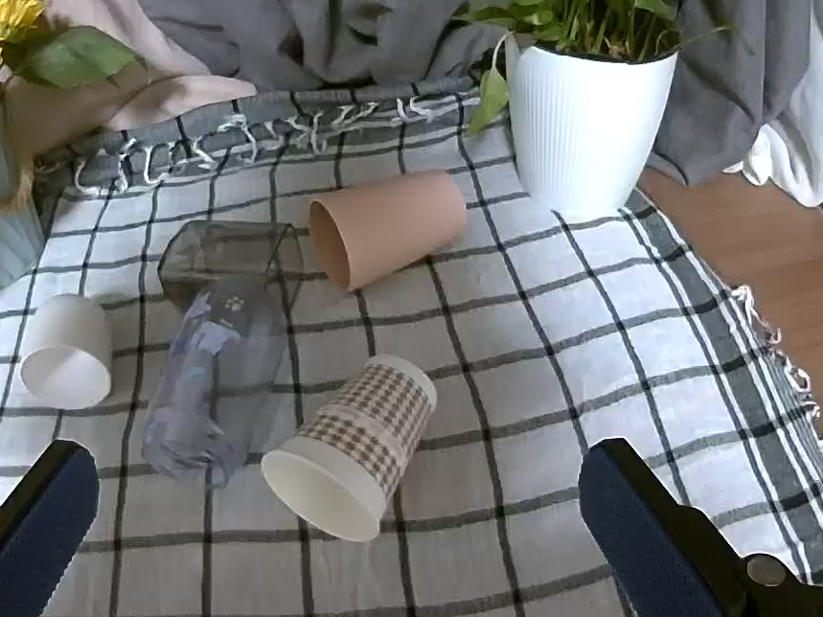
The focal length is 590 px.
Should the photographer's focus distance for the brown-checked paper cup near [336, 470] be set nearer or farther compared with that for the tan cup near [378, 228]?
1. nearer
2. farther

1

If this image were mirrored left-to-right, would the white cup near [65, 358] then be to the left or right of the brown-checked paper cup near [336, 470]?
1. right
2. left

1

Putting the brown-checked paper cup near [336, 470] into the spot the white cup near [65, 358] currently occupies means moving it which way in the image, right or left?
1. right
2. left

2

